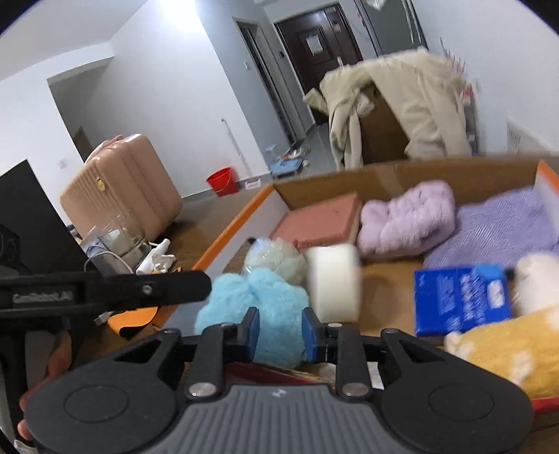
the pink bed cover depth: Pink bed cover not found
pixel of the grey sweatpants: Grey sweatpants not visible
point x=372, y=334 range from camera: 18.6 centimeters
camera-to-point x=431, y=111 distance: 66.1 centimeters
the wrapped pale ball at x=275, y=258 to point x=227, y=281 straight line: 4.9 centimeters
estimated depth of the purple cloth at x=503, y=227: 15.9 centimeters
